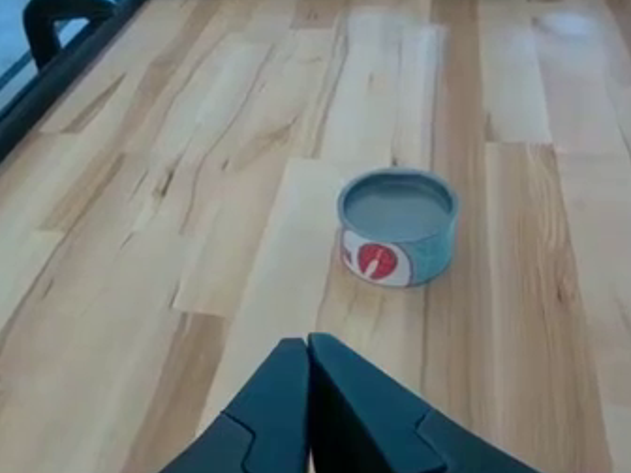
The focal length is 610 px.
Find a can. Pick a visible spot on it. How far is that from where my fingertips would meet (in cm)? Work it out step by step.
Where the fingertips would meet: at (303, 362), depth ≈ 11.0 cm
Can: at (397, 203), depth ≈ 34.1 cm
Forward = object depth - fingertip depth = 34.1 - 11.0 = 23.1 cm
Right of the fingertips ≈ 7.4 cm
Down from the fingertips ≈ -4.8 cm
Distance = √(forward² + right² + down²) = √(23.1² + 7.4² + (-4.8)²) = 24.7 cm
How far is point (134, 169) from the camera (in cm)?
44.8
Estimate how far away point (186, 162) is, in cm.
44.5
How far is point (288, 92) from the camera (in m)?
0.499
